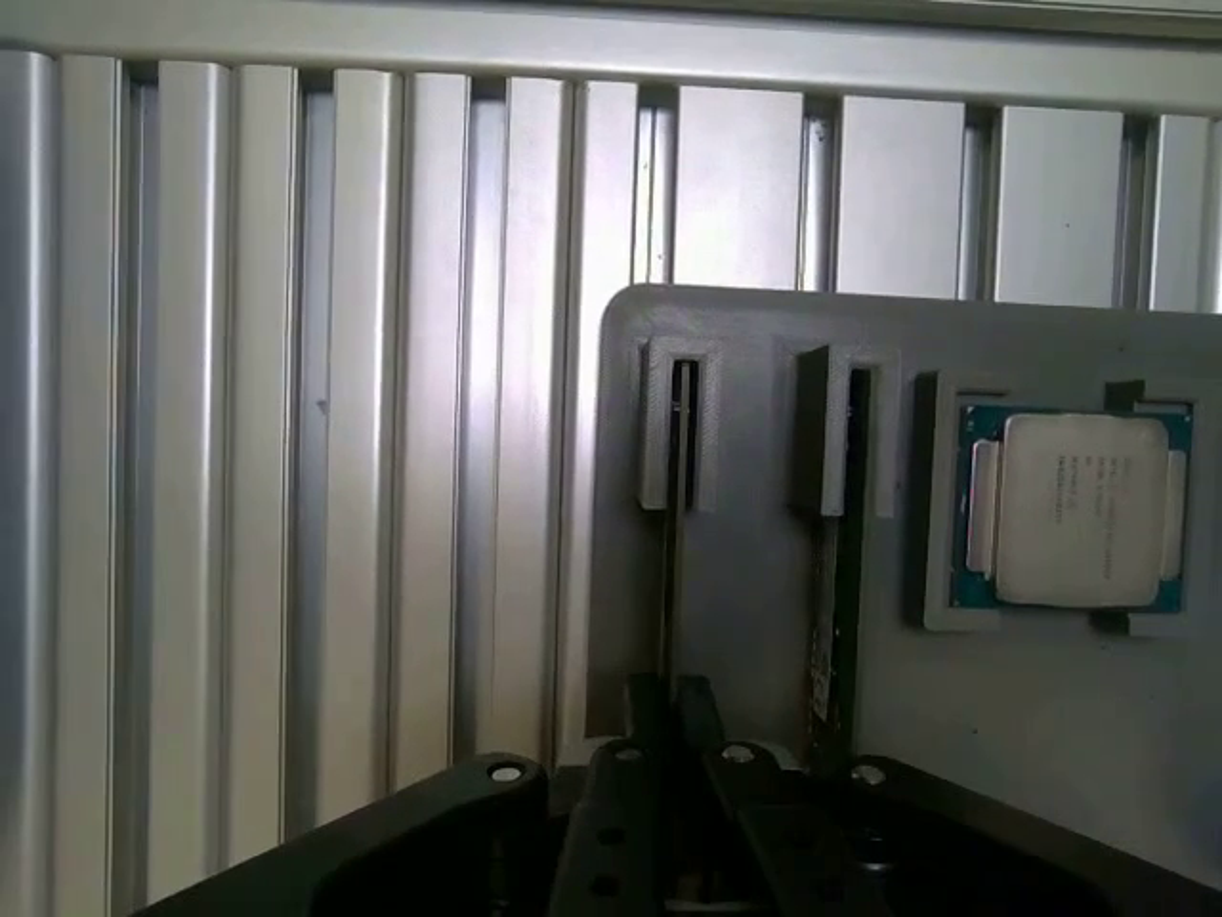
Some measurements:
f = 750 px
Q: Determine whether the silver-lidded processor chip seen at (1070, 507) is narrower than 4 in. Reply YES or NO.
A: YES
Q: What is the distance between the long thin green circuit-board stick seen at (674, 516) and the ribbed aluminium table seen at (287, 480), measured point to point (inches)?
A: roughly 3.7 in
